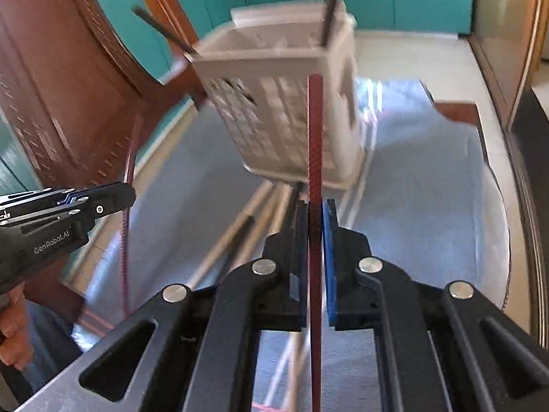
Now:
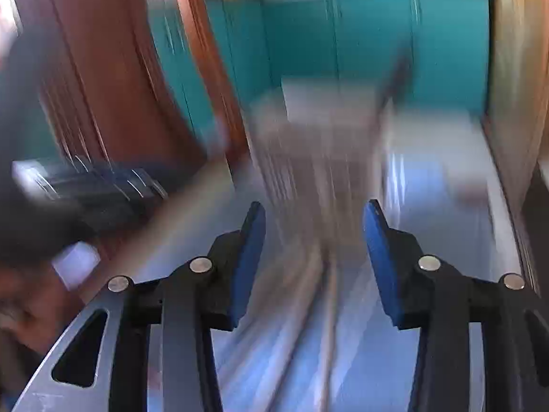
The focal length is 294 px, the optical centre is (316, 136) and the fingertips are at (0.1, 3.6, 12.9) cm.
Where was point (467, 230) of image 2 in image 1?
[457, 147]
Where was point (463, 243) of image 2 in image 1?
[453, 160]
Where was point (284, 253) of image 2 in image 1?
[255, 197]
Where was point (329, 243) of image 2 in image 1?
[298, 181]
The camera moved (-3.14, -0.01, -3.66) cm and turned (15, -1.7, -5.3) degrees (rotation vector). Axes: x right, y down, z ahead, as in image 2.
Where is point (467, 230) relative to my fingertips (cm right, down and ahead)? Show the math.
In image 1: (457, 147)
Lens distortion: too large to triangulate
Estimated depth: about 30.6 cm
Right of the camera: about 18.1 cm
Down from the camera: about 11.3 cm
From the fingertips = (right, down, depth) - fingertips = (18.1, 11.3, 30.6) - (0.1, 3.6, 12.9) = (18.0, 7.7, 17.7) cm
Between the fingers? no
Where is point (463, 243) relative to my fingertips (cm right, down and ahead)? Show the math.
In image 1: (453, 160)
Lens distortion: too large to triangulate
Estimated depth: about 29.6 cm
Right of the camera: about 17.2 cm
Down from the camera: about 12.6 cm
From the fingertips = (right, down, depth) - fingertips = (17.2, 12.6, 29.6) - (0.1, 3.6, 12.9) = (17.1, 9.0, 16.7) cm
Between the fingers? no
